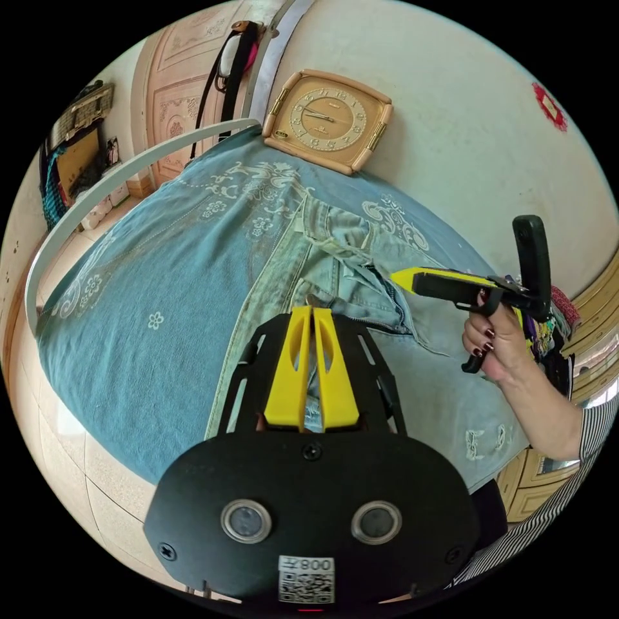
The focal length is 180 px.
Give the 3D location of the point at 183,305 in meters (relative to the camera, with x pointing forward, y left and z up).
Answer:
(0.185, 0.154, 0.010)

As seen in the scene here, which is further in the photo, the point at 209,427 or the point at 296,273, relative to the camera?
the point at 296,273

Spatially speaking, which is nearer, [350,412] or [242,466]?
[242,466]

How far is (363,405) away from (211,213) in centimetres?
34.2

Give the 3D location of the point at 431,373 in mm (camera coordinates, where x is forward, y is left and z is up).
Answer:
(243, -189, -95)

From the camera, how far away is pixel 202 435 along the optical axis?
13.7 cm

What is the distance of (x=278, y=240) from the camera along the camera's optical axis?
0.274 m

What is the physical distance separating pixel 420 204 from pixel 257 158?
0.630m

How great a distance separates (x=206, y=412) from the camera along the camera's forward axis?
0.148 m

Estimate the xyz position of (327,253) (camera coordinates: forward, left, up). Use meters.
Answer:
(0.267, -0.023, 0.092)

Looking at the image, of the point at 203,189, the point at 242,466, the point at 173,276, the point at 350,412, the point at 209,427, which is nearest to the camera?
the point at 242,466

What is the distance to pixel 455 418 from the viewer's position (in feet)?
0.745

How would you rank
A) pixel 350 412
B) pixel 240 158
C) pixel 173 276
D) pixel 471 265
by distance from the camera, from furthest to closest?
pixel 471 265
pixel 240 158
pixel 173 276
pixel 350 412

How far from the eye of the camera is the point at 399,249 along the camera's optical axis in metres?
0.345

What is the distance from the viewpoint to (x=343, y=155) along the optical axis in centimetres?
44.1

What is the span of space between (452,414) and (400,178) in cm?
77.7

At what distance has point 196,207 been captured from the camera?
25.1 centimetres

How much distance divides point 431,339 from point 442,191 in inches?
26.34

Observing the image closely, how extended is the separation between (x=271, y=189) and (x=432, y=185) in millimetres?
640

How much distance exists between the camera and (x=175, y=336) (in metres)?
0.168

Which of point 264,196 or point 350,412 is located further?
point 264,196

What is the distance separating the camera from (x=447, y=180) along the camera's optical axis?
47.1 centimetres

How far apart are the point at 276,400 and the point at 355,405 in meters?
0.031
